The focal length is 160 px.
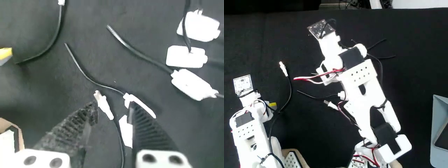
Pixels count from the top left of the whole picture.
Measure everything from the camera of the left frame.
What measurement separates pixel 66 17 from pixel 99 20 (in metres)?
0.050

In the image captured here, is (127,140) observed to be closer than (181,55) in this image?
No

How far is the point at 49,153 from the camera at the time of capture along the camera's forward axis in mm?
76

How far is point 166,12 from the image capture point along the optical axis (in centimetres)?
24.1

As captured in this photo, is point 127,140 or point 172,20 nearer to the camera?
point 172,20

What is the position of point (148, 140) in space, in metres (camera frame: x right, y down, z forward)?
(0.021, 0.032, 0.086)

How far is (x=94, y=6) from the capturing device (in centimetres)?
24.2

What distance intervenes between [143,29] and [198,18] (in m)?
0.076

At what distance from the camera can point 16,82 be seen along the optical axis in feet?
0.866

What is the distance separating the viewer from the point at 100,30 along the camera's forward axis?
9.74 inches

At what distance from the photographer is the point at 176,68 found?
253mm

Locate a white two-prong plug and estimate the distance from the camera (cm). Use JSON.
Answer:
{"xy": [104, 106], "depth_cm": 25.9}

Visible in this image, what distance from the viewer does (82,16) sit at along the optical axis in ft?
0.802

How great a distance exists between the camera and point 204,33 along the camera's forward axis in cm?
23.6

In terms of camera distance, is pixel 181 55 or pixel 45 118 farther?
pixel 45 118

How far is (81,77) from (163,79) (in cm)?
13.4

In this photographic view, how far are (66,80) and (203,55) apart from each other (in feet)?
0.712

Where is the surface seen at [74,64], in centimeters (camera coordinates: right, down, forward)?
(-5.8, -2.8, 25.7)
